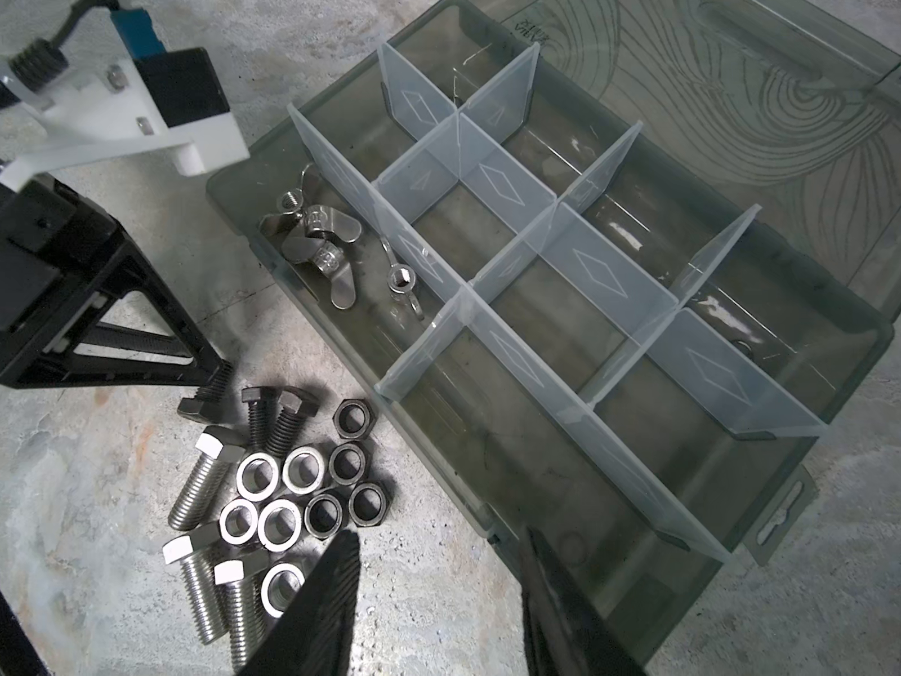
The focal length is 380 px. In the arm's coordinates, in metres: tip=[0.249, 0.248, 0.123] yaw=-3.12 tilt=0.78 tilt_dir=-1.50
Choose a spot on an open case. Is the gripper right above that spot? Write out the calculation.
Open case: pixel (469, 432)
Going straight down, the gripper lands at: (441, 503)
Offset right in the image ≈ 0.017 m
Offset up in the image ≈ 0.035 m
Image right, in the arm's axes = (cos(yaw), sin(yaw)) = (cos(-3.12), sin(-3.12)) = (-1.000, -0.022)
Image up, in the arm's axes = (-sin(yaw), cos(yaw)) = (0.022, -1.000)
Move = offset right × image right + offset up × image up = 0.017 × (-1.000, -0.022) + 0.035 × (0.022, -1.000) = (-0.016, -0.035) m
Goal = tip + move = (0.249, 0.248) + (-0.016, -0.035) = (0.233, 0.213) m
Distance to move = √((-0.016)² + (-0.035)²) = 0.038 m
Lined up (within 0.02 m)? 0.038 ≥ 0.02, so no
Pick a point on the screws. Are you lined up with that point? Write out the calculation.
Screws: pixel (198, 483)
Going straight down, the gripper lands at: (441, 503)
Offset right in the image ≈ -0.129 m
Offset up in the image ≈ 0.011 m
Image right, in the arm's axes = (cos(yaw), sin(yaw)) = (cos(-3.12), sin(-3.12)) = (-1.000, -0.022)
Image up, in the arm's axes = (-sin(yaw), cos(yaw)) = (0.022, -1.000)
Move = offset right × image right + offset up × image up = -0.129 × (-1.000, -0.022) + 0.011 × (0.022, -1.000) = (0.129, -0.008) m
Goal = tip + move = (0.249, 0.248) + (0.129, -0.008) = (0.378, 0.240) m
Distance to move = √(0.129² + (-0.008)²) = 0.129 m
Lined up (within 0.02 m)? 0.129 ≥ 0.02, so no
